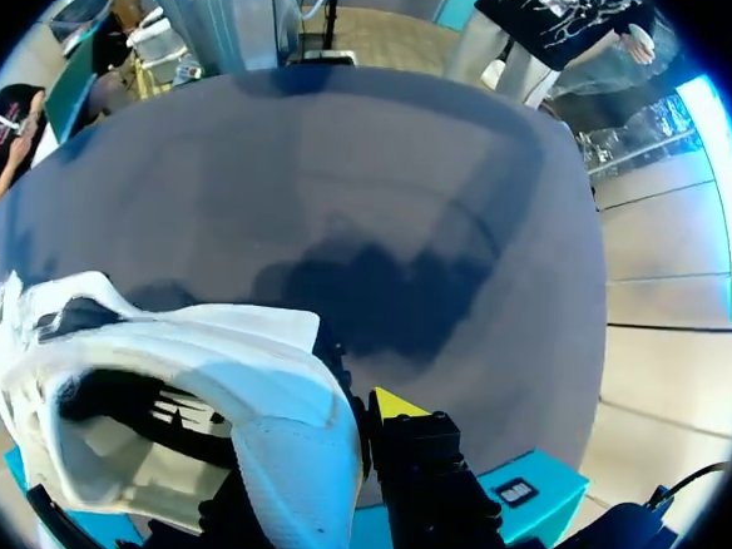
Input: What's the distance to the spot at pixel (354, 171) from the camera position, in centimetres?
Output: 29.9 centimetres
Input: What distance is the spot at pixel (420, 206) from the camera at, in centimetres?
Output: 31.1 centimetres
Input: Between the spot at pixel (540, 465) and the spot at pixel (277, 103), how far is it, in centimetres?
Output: 66.9 centimetres
